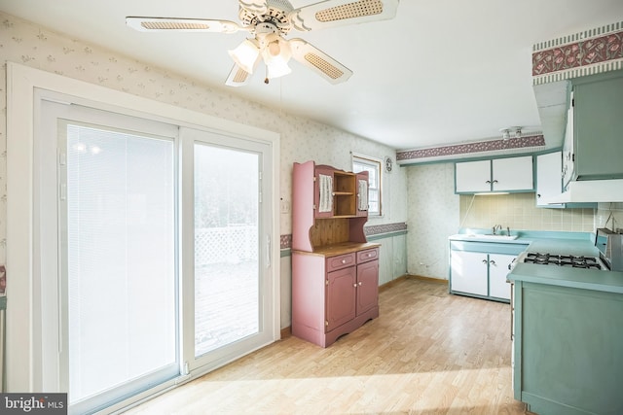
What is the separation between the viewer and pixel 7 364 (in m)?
1.66

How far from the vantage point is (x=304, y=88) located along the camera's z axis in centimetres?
268

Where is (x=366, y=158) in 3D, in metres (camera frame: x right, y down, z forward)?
(0.82, -0.72, 4.69)

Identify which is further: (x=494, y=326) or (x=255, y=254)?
(x=494, y=326)

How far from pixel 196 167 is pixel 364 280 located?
2.20 meters

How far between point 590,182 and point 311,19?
76.4 inches

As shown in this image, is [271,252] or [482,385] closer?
[482,385]

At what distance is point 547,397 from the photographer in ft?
6.59

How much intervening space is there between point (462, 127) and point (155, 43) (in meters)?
3.51

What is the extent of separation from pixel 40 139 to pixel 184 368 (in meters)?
1.85

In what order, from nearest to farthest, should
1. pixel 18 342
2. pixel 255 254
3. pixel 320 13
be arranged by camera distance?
1. pixel 320 13
2. pixel 18 342
3. pixel 255 254

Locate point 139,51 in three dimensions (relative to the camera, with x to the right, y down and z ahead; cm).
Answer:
(-111, -100, 203)

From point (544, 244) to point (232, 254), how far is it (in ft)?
12.2

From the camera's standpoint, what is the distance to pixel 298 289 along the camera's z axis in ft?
10.7

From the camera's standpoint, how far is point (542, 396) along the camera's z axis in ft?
6.64

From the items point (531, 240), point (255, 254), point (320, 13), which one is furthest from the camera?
point (531, 240)

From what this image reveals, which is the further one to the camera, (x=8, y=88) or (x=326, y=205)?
(x=326, y=205)

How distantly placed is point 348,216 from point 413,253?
8.94ft

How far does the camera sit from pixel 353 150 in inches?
172

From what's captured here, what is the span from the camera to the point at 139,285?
2244 mm

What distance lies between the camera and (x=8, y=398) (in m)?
1.66

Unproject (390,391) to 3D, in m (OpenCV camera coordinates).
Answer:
(0.58, 1.35, 2.31)

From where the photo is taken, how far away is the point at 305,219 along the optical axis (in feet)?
10.6
